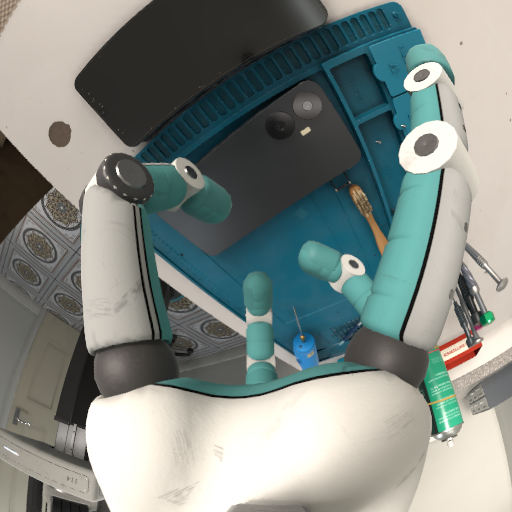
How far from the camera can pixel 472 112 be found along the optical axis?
0.139 m

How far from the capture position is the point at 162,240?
0.232m

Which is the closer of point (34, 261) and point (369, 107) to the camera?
point (369, 107)

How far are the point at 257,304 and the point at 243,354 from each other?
1.901m

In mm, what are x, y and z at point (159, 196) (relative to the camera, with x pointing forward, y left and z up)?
(73, 30, 19)

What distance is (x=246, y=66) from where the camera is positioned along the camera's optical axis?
13.4 cm

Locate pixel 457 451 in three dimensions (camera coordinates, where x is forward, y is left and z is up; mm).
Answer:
(666, -999, -969)

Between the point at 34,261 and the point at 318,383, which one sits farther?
the point at 34,261

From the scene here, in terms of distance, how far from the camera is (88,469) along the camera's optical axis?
0.302 meters

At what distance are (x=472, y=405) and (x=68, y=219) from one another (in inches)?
82.68

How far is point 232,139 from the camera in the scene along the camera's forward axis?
16.1 centimetres

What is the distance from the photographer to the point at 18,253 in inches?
47.01

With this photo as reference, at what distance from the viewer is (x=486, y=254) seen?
0.266 meters

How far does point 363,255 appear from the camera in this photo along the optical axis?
25.6 cm

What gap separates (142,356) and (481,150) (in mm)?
305

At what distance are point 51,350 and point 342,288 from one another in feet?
7.996

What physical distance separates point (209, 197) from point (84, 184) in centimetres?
16.8

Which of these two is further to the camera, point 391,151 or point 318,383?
point 391,151

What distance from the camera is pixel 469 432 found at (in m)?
0.689

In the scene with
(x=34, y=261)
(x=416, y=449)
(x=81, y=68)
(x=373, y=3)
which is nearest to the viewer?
(x=416, y=449)

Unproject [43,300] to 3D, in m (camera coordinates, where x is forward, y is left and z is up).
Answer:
(1.560, 1.809, -0.379)

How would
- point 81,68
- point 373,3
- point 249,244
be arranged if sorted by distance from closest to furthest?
point 373,3 < point 81,68 < point 249,244

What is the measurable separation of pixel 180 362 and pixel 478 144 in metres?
2.565
